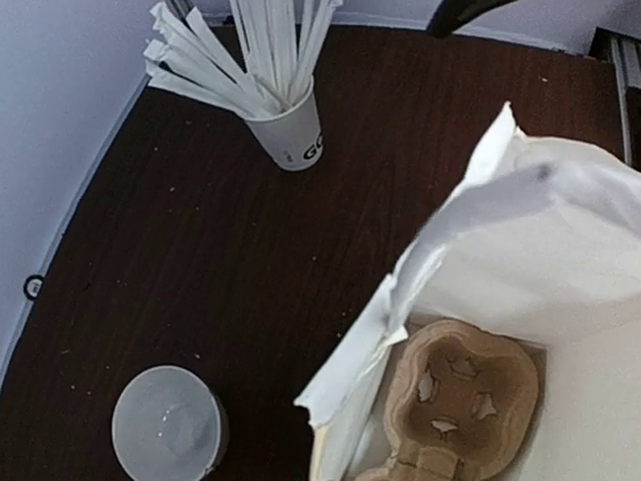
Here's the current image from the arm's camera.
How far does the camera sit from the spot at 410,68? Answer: 22 in.
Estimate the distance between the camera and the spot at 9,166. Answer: 19 in.
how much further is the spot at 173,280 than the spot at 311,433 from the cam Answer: 4 in.
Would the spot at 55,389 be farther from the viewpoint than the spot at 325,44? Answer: Nope.
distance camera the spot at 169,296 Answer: 19 in.
